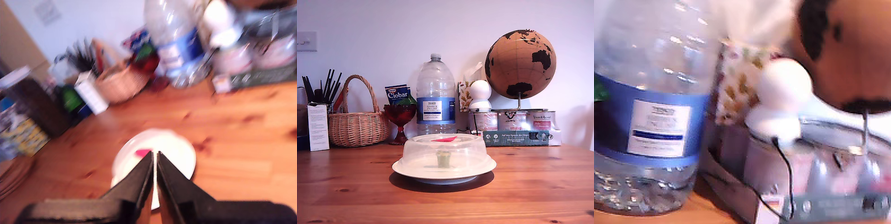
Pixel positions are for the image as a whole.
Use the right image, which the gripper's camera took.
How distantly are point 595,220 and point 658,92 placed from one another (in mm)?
184

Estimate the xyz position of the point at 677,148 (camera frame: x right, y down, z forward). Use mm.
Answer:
(-86, 49, 691)

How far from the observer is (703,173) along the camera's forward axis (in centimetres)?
86.4

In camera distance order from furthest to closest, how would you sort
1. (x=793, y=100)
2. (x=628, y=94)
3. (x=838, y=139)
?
1. (x=838, y=139)
2. (x=793, y=100)
3. (x=628, y=94)

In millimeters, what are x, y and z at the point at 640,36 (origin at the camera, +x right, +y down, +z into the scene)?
(-121, -90, 652)

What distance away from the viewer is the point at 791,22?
2.601 feet

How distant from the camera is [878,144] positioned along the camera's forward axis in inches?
32.65

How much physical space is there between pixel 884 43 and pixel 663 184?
362mm

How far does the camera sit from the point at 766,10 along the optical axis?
0.788m

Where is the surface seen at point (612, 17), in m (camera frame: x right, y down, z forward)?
(-0.157, -0.114, 0.670)

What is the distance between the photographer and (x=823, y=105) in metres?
0.874

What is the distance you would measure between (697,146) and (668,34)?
0.162 metres

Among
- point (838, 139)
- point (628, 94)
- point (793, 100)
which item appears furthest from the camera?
point (838, 139)

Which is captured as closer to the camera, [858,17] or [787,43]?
[858,17]

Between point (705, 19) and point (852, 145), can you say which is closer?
point (705, 19)

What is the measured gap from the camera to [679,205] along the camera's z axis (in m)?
0.740

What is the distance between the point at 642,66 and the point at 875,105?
0.342 metres

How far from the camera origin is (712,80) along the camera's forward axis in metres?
0.710

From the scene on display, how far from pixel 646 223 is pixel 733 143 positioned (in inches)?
7.42

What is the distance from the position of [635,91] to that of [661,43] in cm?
6.6

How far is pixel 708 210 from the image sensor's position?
2.494 ft

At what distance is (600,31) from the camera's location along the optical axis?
682mm

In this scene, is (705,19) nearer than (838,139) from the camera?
Yes
